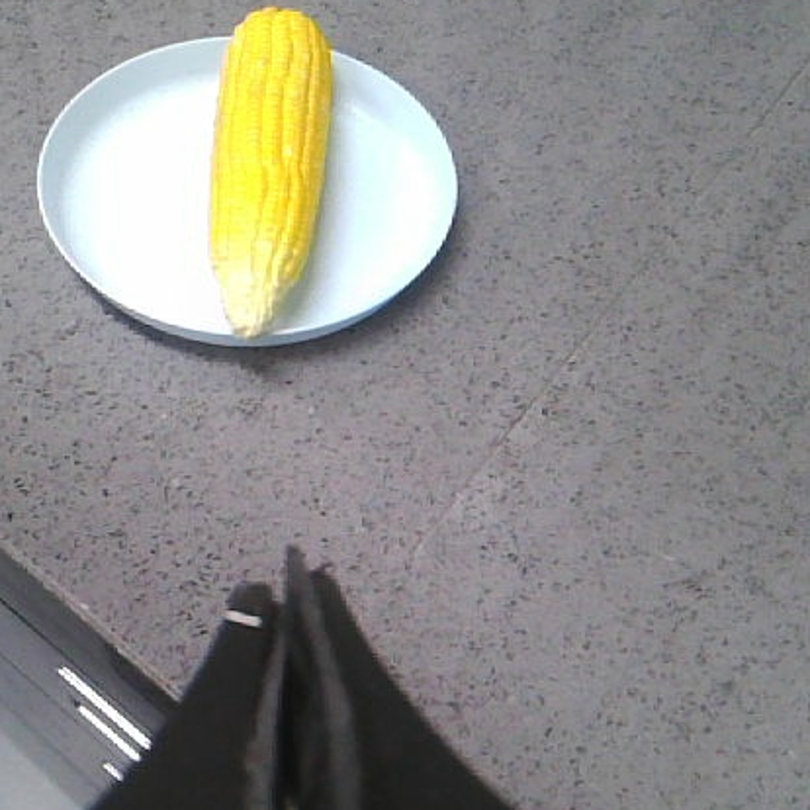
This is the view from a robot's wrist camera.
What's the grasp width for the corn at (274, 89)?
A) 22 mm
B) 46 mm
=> B
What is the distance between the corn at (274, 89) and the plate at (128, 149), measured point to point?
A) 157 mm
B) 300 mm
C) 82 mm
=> C
